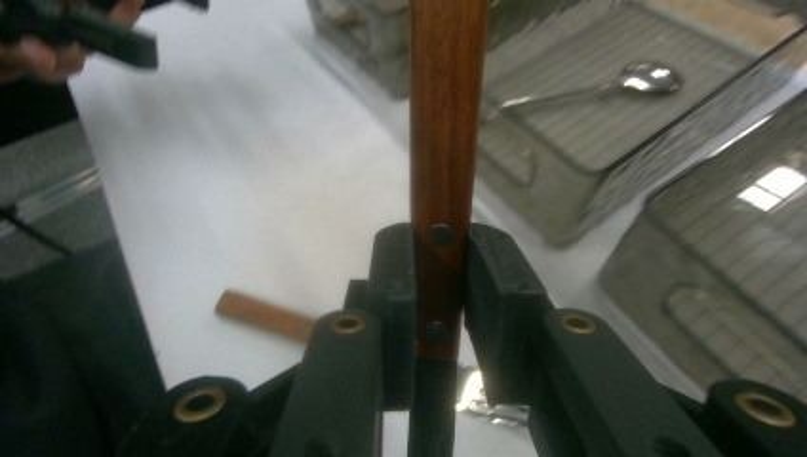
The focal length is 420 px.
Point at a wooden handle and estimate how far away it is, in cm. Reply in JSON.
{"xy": [450, 21], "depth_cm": 7.0}
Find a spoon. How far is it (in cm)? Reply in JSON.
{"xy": [646, 77], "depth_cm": 32.7}
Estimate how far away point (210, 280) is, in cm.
27.3
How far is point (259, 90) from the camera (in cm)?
37.4
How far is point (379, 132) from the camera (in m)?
0.33
